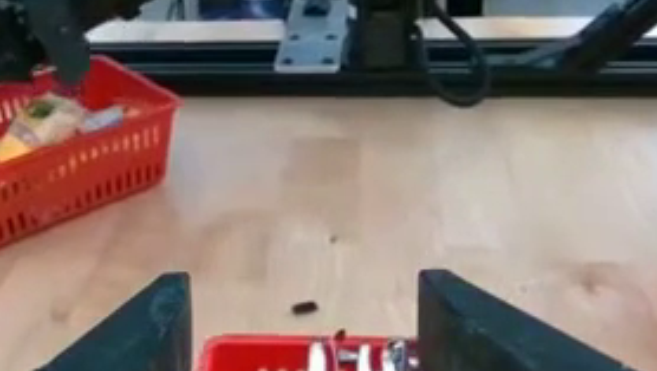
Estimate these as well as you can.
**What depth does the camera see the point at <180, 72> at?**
The depth of the point at <180, 72> is 59.8 cm.

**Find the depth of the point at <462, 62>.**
The estimated depth of the point at <462, 62> from the camera is 60.1 cm.

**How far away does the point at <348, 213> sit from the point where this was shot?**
Measured from the camera, the point at <348, 213> is 45.8 cm away.

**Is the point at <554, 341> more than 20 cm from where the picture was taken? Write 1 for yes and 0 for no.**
0

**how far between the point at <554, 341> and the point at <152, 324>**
Measured in 3D, the distance from the point at <554, 341> to the point at <152, 324> is 4.4 cm.

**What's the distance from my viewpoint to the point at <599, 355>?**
From where the picture was taken, the point at <599, 355> is about 8.3 cm away.

